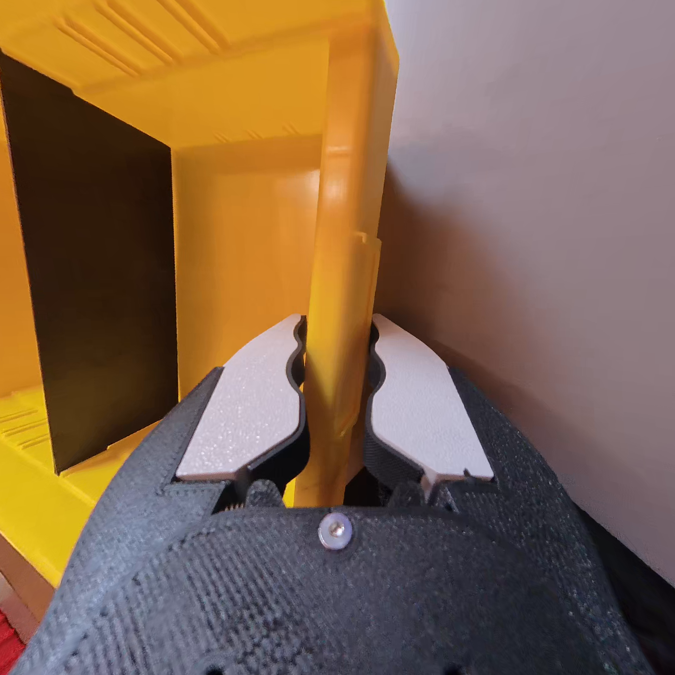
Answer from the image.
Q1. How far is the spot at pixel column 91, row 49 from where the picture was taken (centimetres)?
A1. The distance from the camera to the spot at pixel column 91, row 49 is 10.6 centimetres.

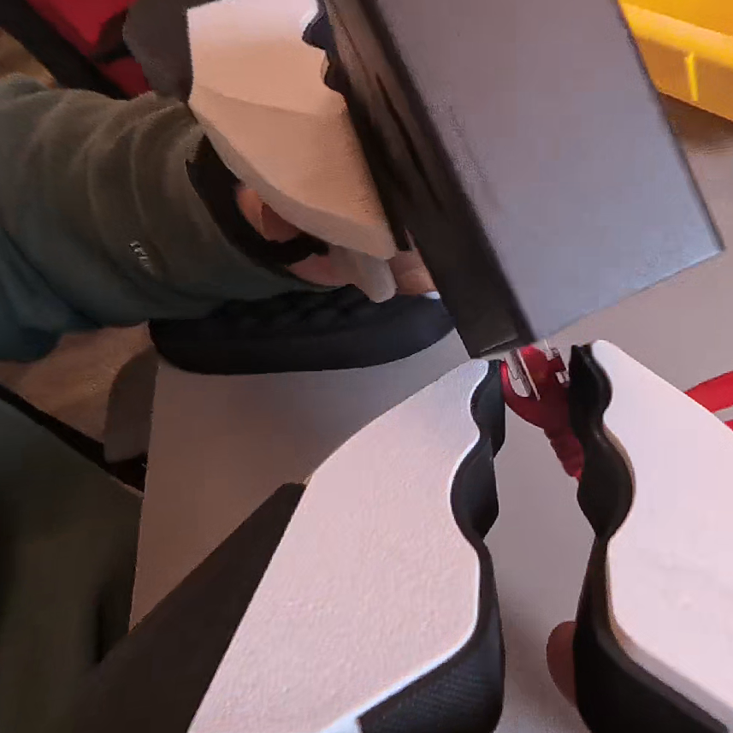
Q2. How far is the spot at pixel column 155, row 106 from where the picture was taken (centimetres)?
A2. The distance from the camera to the spot at pixel column 155, row 106 is 33.8 centimetres.

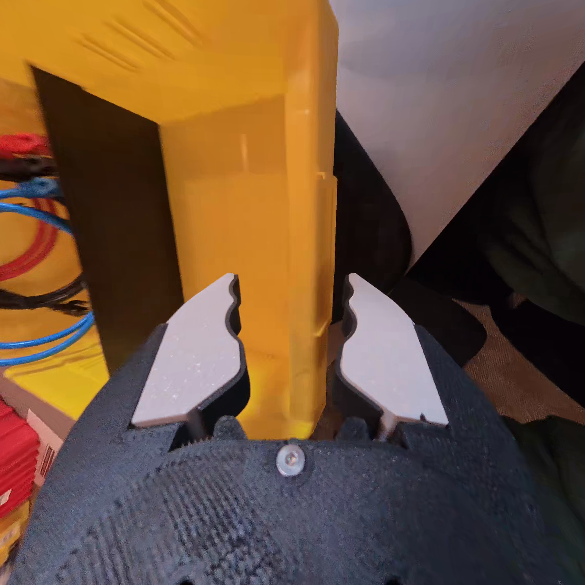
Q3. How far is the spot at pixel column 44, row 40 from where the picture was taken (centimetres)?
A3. The distance from the camera to the spot at pixel column 44, row 40 is 10.9 centimetres.

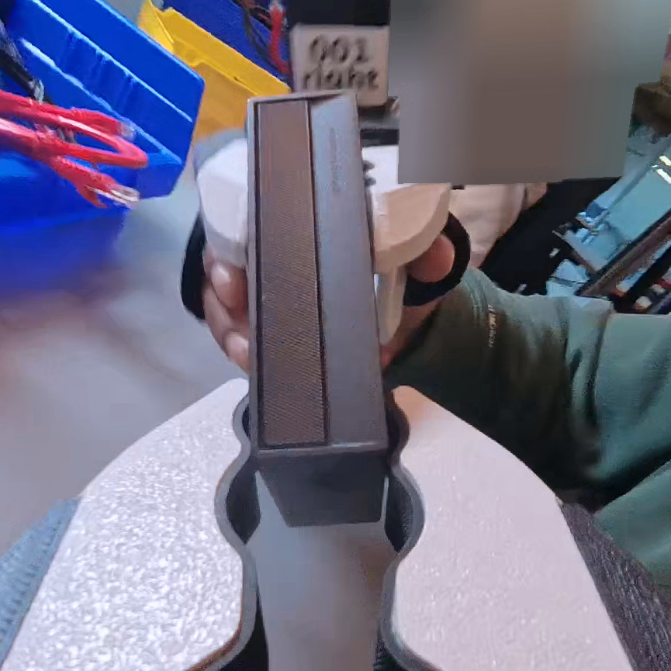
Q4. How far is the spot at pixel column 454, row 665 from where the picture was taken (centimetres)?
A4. The distance from the camera to the spot at pixel column 454, row 665 is 6.5 centimetres.

